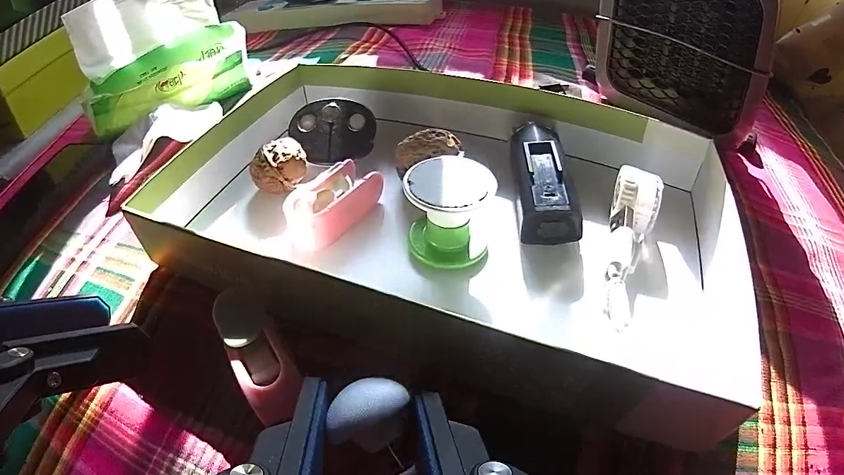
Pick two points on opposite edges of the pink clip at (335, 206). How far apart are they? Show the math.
Real size ~ 2.7 cm
Endpoints: (313, 179), (352, 226)
Size in the image = sqrt((352 - 313)**2 + (226 - 179)**2) = 61 px
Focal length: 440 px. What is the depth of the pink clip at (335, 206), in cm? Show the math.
Distance = focal length * real size / size in the image = 440 * 2.7 / 61 = 19.5 cm
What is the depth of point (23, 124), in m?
0.37
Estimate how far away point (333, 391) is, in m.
0.14
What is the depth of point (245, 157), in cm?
22.8
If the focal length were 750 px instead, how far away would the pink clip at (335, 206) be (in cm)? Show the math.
Distance = focal length * real size / size in the image = 750 * 2.7 / 61 = 33.2 cm
